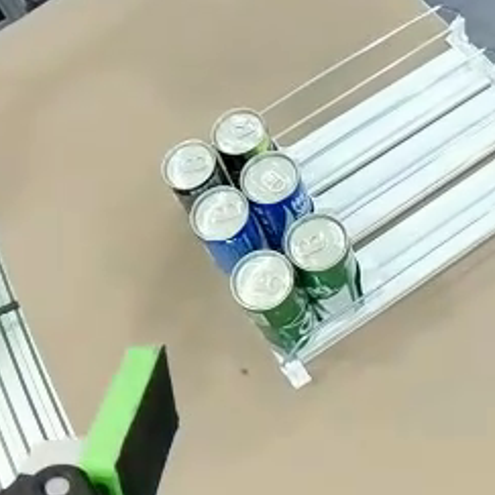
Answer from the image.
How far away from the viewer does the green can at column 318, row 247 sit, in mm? It's roughly 590 mm from the lens.
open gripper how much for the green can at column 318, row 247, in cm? I'd say 4.9 cm.
